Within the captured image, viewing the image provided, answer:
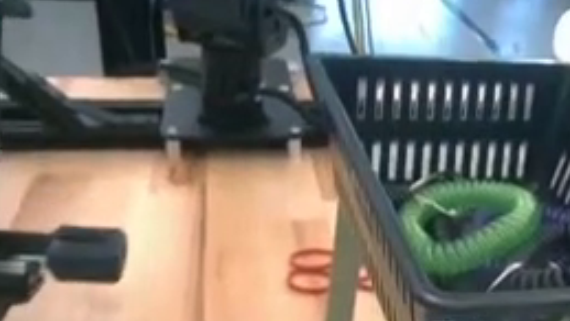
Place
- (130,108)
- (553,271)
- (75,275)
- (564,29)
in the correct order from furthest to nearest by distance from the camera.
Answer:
(130,108), (564,29), (75,275), (553,271)

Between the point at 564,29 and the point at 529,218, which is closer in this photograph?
the point at 529,218

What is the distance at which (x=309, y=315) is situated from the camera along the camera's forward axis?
0.458 metres

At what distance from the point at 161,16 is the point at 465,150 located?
92.3 cm

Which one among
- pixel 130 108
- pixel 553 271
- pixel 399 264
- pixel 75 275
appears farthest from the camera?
pixel 130 108

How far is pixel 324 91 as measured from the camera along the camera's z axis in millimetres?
238

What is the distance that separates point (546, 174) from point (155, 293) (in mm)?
289

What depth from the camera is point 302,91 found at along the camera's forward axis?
74.8cm

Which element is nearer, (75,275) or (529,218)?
(529,218)

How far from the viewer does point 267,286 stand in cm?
48.5

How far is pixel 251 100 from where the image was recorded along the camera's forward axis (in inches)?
26.65

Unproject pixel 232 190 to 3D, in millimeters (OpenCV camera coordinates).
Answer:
(-41, 26, 608)

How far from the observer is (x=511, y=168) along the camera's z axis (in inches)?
11.11

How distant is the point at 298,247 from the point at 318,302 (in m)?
0.069

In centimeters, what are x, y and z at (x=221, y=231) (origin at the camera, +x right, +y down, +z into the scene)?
(-4.6, 5.5, 55.0)

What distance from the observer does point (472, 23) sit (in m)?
3.972

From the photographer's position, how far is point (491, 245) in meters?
0.207

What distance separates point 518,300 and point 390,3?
439.5 cm

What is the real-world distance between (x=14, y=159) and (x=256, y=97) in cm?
21.3

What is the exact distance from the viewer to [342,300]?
1.203 feet

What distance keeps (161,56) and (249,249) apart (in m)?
0.692

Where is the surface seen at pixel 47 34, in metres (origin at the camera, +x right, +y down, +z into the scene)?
(-0.339, -0.181, 1.129)

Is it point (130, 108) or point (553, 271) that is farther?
point (130, 108)
